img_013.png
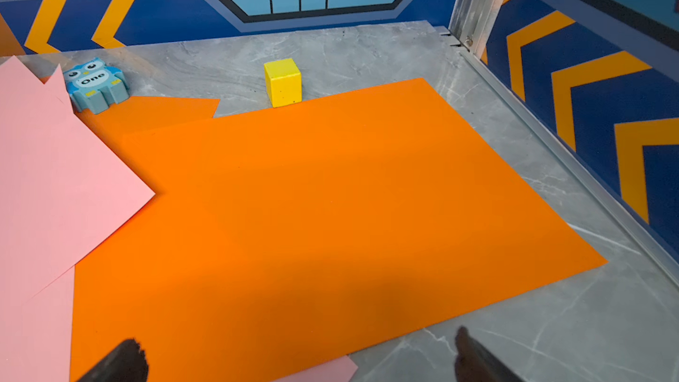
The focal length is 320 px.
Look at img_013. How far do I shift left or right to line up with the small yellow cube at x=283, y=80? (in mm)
About 17 mm left.
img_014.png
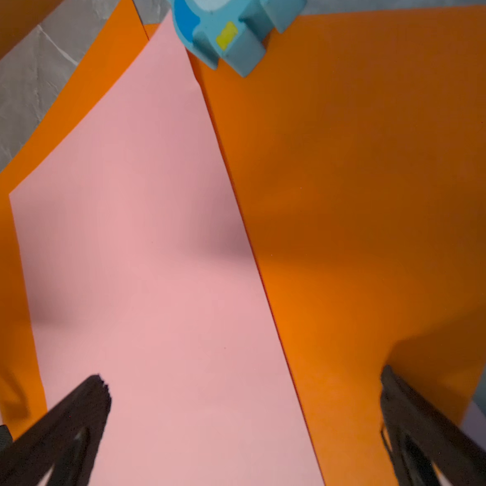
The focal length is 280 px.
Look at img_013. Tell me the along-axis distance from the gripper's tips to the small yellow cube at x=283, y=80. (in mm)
That'd be 238 mm.
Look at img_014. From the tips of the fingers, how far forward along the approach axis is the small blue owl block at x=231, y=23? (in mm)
74 mm forward.
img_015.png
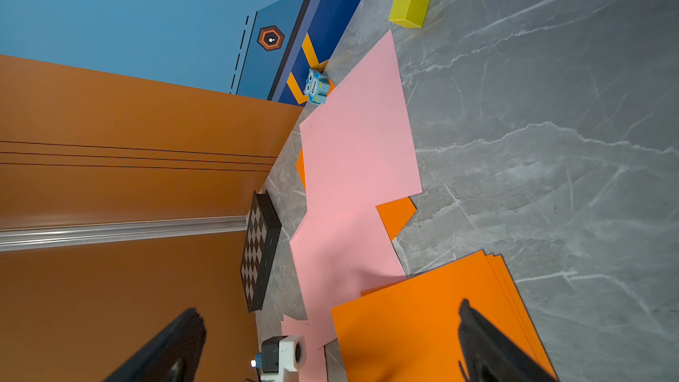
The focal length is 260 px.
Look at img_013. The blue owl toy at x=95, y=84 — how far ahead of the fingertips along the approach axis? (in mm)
254 mm along the approach axis.
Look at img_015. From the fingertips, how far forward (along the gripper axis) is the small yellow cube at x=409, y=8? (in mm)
About 275 mm.
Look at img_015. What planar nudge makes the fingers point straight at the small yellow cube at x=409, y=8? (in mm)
Correction is 86 mm right and 111 mm up.
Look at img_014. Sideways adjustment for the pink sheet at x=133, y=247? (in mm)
Should be 67 mm left.
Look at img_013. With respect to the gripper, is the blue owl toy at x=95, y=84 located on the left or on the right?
Left for the blue owl toy at x=95, y=84.
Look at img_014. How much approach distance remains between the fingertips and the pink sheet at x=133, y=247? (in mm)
83 mm in the pointing direction.
